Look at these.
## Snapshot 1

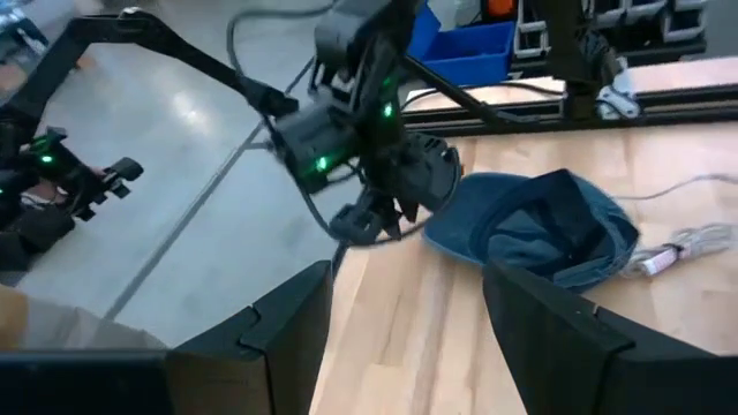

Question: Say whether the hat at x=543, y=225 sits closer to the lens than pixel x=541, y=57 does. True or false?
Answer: true

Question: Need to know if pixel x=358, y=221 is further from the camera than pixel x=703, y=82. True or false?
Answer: false

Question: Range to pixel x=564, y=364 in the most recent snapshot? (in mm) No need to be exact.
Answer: 69 mm

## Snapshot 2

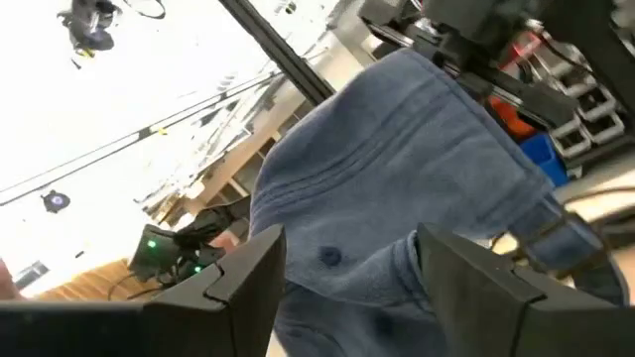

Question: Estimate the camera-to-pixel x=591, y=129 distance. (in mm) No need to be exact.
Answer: 1864 mm

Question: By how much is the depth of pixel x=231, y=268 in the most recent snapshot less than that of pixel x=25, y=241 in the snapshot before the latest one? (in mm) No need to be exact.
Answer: 2408 mm

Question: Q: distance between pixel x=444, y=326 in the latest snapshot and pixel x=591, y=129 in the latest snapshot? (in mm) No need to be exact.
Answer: 2395 mm

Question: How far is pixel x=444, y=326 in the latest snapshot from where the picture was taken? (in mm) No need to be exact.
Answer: 88 mm

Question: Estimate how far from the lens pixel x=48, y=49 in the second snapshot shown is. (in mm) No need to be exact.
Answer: 2144 mm

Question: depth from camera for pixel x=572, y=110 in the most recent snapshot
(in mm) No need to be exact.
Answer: 213 mm

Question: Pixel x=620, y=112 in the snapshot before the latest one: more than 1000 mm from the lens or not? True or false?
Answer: false

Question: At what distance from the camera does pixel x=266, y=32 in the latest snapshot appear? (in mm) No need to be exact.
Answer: 566 mm

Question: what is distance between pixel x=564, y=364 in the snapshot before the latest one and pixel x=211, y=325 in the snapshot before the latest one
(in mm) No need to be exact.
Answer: 1853 mm

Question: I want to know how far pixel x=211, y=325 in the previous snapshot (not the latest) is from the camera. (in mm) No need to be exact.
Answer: 1686 mm

